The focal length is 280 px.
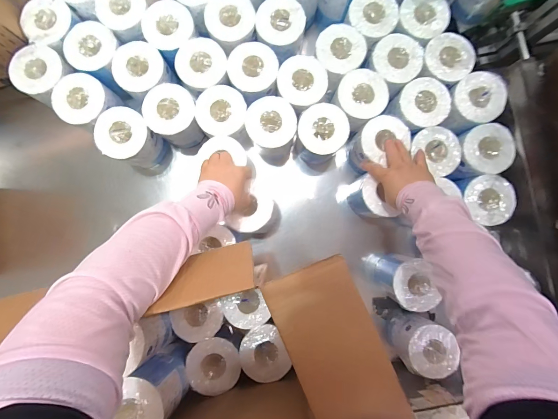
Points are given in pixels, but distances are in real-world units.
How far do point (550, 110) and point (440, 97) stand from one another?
0.776 feet

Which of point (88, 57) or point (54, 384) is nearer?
point (54, 384)

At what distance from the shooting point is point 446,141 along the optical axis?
21.66 inches

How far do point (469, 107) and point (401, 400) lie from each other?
1.726 ft

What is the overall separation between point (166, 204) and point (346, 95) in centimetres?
39.6

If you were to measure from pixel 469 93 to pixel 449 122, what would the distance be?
62mm

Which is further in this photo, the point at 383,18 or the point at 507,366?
the point at 383,18

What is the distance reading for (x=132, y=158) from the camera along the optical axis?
1.796 ft

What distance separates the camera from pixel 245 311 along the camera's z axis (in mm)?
518

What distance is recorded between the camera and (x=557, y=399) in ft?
0.707

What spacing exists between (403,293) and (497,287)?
254 millimetres

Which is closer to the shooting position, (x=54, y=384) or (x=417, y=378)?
(x=54, y=384)

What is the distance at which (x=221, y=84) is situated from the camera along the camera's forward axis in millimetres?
554

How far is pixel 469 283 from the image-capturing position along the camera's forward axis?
0.320 metres

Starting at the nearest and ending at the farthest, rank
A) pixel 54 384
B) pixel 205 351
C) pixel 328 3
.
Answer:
pixel 54 384 < pixel 205 351 < pixel 328 3

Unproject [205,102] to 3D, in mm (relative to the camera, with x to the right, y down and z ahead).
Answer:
(-144, -208, 547)

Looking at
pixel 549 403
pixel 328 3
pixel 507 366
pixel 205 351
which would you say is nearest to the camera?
pixel 549 403

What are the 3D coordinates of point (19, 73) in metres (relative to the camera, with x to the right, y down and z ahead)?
(-0.507, -0.266, 0.549)

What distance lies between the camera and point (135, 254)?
0.992ft

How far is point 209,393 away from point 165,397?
11.4 cm

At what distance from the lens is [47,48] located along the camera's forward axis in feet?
1.810

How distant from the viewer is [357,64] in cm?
55.4

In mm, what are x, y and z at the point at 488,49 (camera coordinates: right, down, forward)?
(482, -368, 647)
